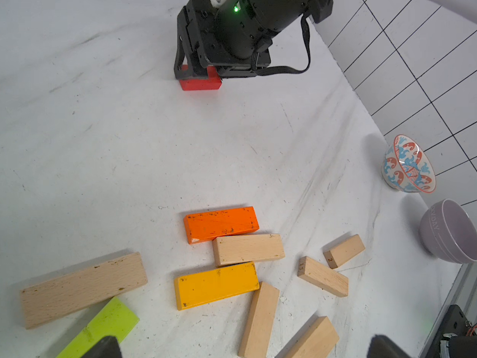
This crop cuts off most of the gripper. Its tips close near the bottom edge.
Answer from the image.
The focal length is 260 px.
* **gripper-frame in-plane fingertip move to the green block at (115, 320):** 10.2 cm to the left and 9.1 cm down
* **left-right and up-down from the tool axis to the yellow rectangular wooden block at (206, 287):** 3.1 cm to the left and 10.1 cm down
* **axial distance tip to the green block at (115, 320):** 8.6 cm
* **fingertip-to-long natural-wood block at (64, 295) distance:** 17.7 cm
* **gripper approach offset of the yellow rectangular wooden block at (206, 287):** 13.3 cm
